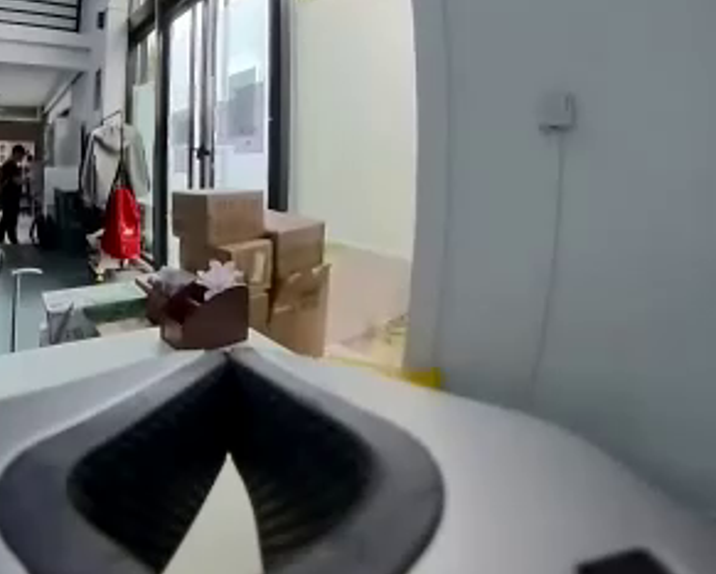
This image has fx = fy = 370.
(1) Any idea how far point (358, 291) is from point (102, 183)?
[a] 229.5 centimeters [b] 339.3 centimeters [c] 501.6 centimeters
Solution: a
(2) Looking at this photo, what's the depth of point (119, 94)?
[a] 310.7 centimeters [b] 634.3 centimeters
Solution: a
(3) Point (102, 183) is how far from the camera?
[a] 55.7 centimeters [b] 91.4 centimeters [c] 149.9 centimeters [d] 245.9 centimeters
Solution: d
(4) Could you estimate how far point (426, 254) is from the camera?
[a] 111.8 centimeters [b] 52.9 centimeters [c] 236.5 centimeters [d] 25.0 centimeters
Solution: a
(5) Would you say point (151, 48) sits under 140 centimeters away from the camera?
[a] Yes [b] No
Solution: b
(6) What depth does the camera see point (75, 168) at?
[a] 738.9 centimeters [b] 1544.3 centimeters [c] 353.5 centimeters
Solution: c
